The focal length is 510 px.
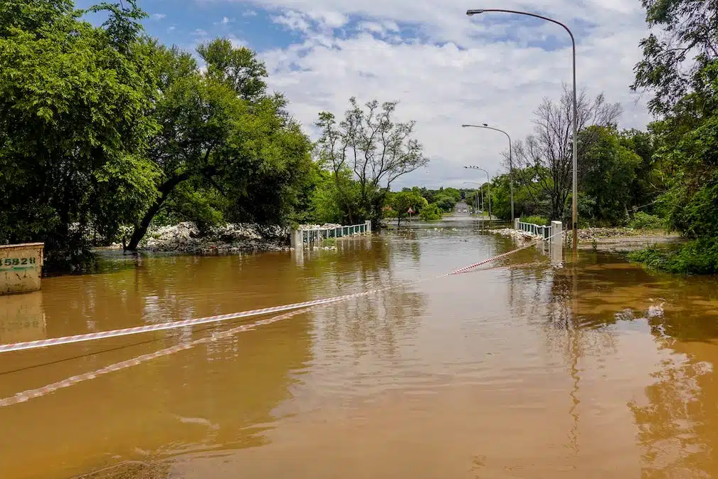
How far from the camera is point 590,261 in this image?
17662 mm

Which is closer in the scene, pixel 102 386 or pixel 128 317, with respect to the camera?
pixel 102 386

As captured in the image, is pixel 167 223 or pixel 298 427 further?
pixel 167 223

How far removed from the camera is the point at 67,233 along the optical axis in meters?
18.5

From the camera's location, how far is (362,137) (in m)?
48.4

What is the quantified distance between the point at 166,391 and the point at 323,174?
52.9 m

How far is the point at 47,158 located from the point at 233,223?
649 inches

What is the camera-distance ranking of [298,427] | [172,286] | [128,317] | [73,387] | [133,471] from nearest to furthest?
[133,471] < [298,427] < [73,387] < [128,317] < [172,286]

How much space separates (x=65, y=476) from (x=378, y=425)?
2.48 m

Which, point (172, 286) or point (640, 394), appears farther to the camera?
point (172, 286)

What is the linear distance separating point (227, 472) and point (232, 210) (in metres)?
28.3

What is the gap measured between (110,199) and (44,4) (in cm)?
734

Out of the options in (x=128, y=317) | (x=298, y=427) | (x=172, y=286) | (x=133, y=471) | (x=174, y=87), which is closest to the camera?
(x=133, y=471)

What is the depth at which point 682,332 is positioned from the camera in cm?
767

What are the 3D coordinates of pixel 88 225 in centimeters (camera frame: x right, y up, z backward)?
(-1048, 52, -1974)

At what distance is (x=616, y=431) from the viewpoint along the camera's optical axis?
4.39m

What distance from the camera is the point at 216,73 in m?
34.0

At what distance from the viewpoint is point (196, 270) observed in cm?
1793

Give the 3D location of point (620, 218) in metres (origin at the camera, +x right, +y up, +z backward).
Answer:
(22.12, 1.81, -43.62)

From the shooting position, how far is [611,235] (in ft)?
106

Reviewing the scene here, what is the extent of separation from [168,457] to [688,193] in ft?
50.9

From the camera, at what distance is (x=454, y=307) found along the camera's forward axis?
993cm

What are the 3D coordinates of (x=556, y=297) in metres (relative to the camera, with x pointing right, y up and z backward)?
(4.14, -1.22, -10.78)
